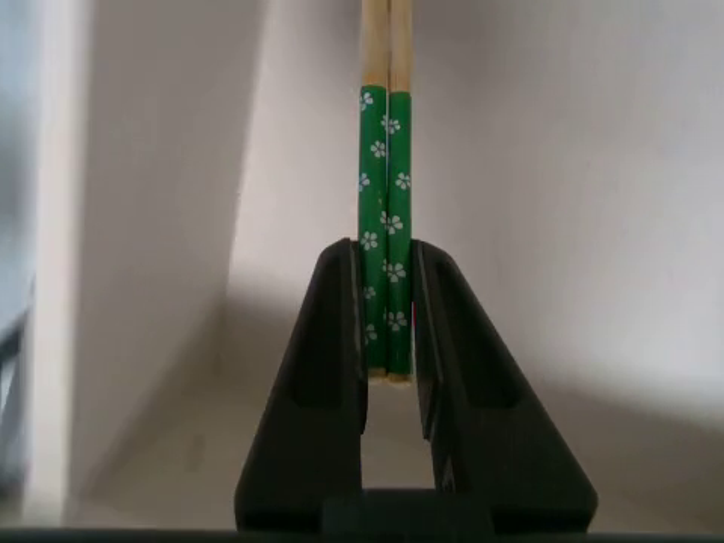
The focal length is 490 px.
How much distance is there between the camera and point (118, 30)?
162mm

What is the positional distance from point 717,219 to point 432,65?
165mm

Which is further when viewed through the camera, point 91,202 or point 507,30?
point 507,30

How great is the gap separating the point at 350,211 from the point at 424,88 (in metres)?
0.078

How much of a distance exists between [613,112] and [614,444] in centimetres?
18.5

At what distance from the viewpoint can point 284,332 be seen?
12.14 inches

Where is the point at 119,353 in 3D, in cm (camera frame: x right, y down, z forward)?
(-10.8, 3.7, 21.5)

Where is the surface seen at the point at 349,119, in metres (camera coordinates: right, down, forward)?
(-0.007, -0.084, 0.272)

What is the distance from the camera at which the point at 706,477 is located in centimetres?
27.7

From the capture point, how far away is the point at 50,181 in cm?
16.3

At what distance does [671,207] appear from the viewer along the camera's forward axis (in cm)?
25.5

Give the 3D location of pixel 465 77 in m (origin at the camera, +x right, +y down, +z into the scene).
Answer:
(0.054, -0.101, 0.257)

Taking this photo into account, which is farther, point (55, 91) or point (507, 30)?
point (507, 30)

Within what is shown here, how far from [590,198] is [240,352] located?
22.3cm

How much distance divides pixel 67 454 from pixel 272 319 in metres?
0.135

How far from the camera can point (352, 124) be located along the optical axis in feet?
0.896

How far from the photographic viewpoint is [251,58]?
255 mm

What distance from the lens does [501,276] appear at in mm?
278

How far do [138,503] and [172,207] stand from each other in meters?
0.134

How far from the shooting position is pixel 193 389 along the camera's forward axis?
11.26 inches

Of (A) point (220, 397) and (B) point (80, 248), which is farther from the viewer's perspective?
(A) point (220, 397)
